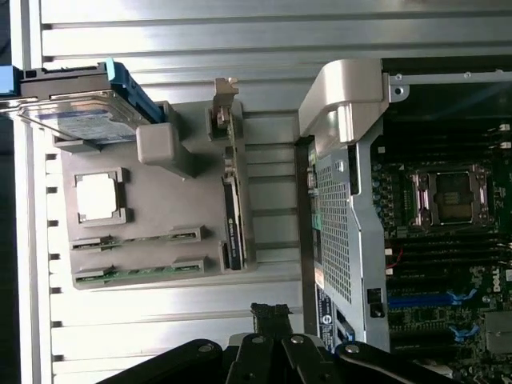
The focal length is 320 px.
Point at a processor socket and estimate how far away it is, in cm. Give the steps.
Position in the image: (450, 194)
Endpoints: (416, 200), (486, 193)
Apparent size = sqrt((486 - 416)**2 + (200 - 193)**2) = 70 px
Actual size ~ 8.5 cm
Depth = focal length * actual size / apparent size = 320 * 8.5 / 70 = 38.9 cm
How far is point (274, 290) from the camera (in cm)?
37.6
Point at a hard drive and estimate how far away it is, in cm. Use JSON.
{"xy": [97, 104], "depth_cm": 24.4}
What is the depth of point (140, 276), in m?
0.352
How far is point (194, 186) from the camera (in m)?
0.371
